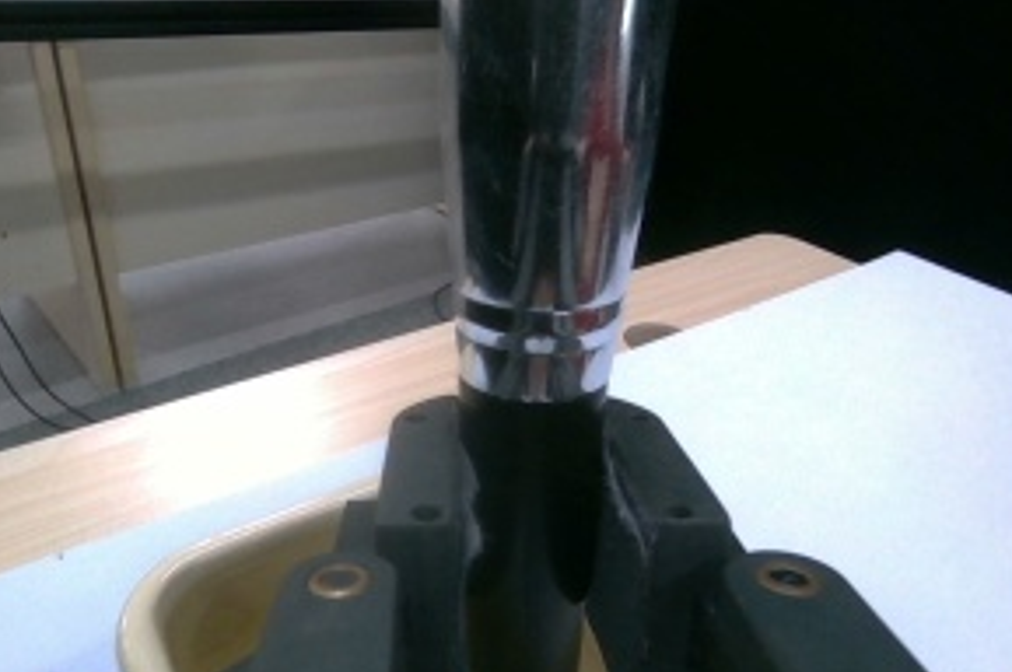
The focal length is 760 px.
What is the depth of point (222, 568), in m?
0.13
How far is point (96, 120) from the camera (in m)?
1.21
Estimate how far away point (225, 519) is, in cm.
28.7
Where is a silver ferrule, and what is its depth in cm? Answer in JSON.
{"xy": [555, 54], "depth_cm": 6.4}
